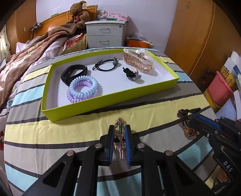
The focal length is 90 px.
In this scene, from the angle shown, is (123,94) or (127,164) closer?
(127,164)

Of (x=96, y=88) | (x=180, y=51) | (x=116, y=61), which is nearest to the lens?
(x=96, y=88)

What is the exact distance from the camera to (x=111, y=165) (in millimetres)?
101

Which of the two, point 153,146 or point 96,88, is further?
point 96,88

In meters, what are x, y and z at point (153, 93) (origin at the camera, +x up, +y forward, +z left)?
(0.022, 0.177, -0.068)

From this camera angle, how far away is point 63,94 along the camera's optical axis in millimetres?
158

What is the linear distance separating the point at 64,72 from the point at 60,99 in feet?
0.207

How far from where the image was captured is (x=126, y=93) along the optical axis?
0.140m

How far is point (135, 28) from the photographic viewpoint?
3.129ft

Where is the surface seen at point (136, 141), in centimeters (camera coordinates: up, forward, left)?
(-3.9, 8.9, -1.8)

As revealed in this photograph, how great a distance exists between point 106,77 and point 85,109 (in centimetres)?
9.3

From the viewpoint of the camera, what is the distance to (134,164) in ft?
0.218

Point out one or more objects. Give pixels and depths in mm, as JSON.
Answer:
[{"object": "green tray", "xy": [105, 104], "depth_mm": 144}, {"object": "striped bedspread", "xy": [60, 132], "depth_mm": 118}]

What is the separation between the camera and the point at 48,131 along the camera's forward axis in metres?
0.115

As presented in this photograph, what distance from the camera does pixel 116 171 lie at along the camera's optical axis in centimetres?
9.7

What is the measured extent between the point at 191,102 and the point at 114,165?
0.712 feet

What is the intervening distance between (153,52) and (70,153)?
1.374 ft

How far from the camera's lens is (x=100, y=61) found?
21.8cm
